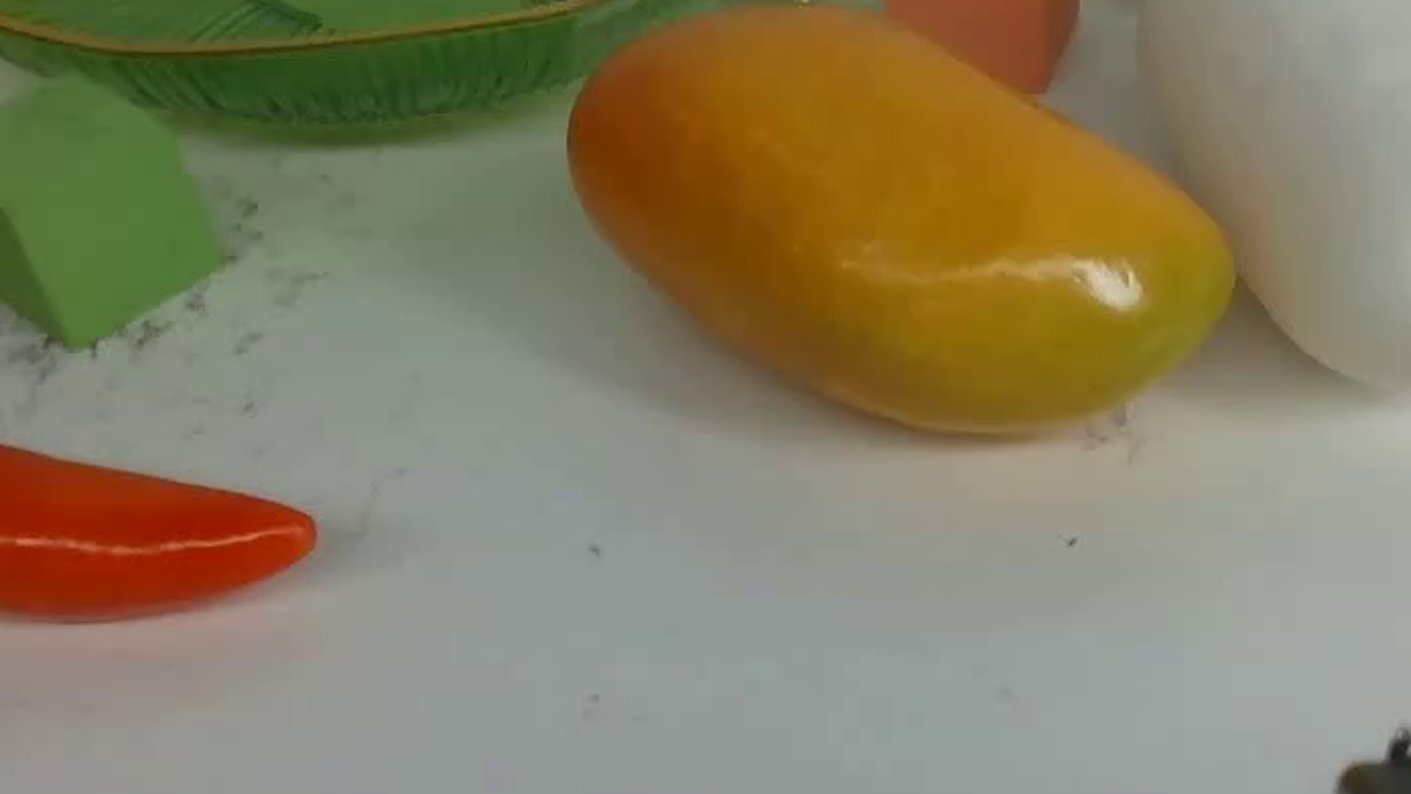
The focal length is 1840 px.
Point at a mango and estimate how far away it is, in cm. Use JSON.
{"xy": [894, 214], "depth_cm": 28.8}
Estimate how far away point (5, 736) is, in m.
0.286
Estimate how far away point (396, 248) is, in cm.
37.3
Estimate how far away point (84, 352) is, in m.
0.355
